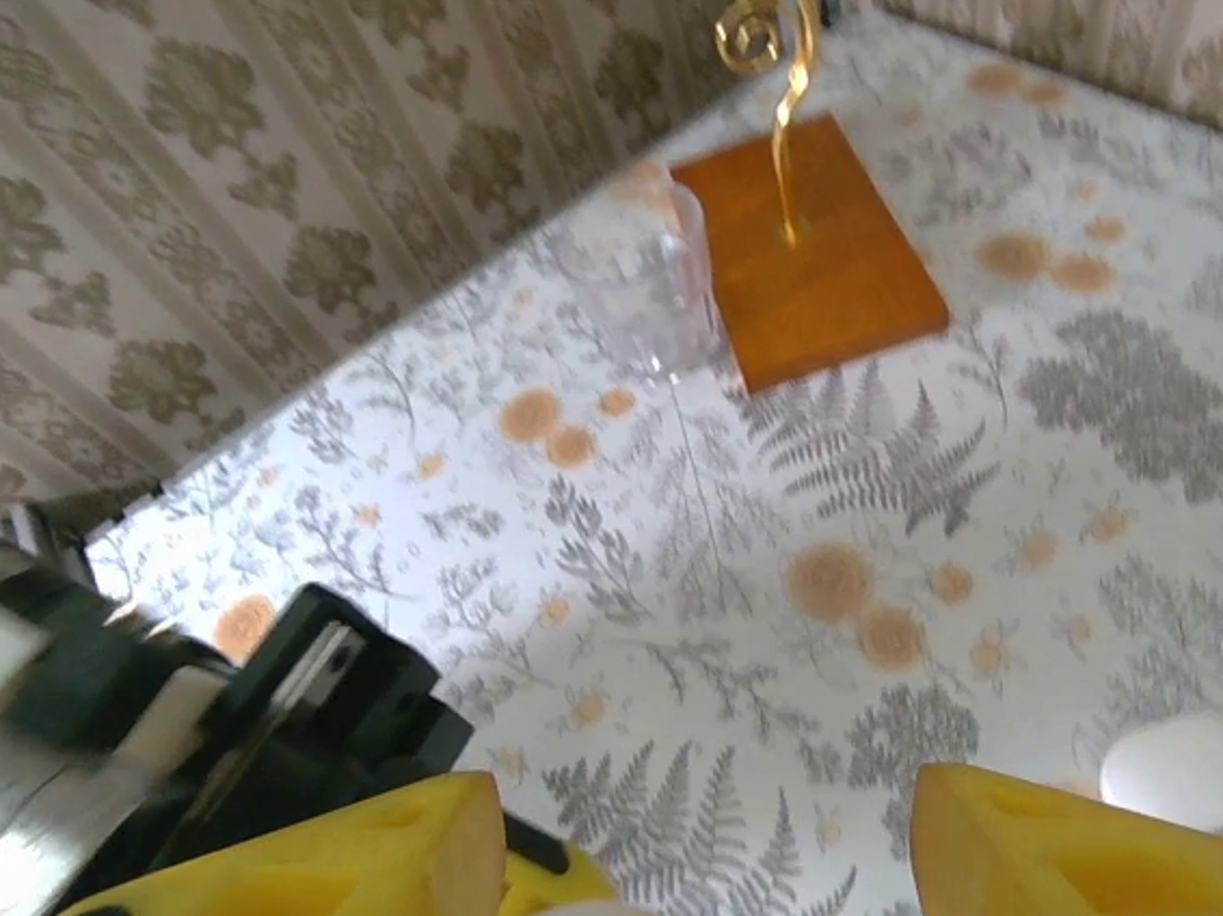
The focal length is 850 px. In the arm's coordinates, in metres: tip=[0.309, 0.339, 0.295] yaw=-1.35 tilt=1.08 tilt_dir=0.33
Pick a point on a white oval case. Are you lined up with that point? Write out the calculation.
White oval case: pixel (1189, 768)
Where the gripper would land, going straight down: below the picture
Offset right in the picture ≈ 0.131 m
Offset up in the picture ≈ 0.071 m
Picture right, in the arm's axes = (cos(yaw), sin(yaw)) = (cos(-1.35), sin(-1.35)) = (0.219, -0.976)
Picture up, in the arm's axes = (-sin(yaw), cos(yaw)) = (0.976, 0.219)
Move = offset right × picture right + offset up × picture up = 0.131 × (0.219, -0.976) + 0.071 × (0.976, 0.219) = (0.098, -0.112) m
Target = tip + move = (0.309, 0.339) + (0.098, -0.112) = (0.407, 0.227) m
Length of the move = √(0.098² + (-0.112)²) = 0.149 m
Lined up (within 0.02 m)? 0.149 ≥ 0.02, so no
